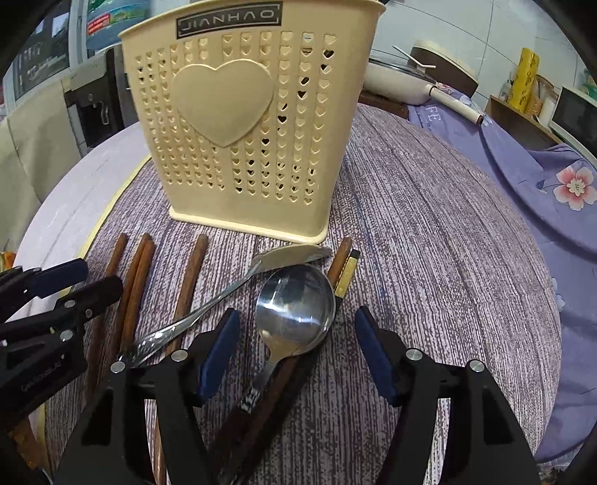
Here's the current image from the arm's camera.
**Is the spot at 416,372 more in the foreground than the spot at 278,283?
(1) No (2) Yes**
(2)

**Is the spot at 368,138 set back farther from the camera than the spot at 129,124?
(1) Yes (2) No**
(2)

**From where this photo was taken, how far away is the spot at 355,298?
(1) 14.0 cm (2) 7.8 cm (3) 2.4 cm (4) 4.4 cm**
(1)

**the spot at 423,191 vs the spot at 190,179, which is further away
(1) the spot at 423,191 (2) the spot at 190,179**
(1)

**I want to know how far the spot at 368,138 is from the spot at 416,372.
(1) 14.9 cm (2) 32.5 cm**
(2)

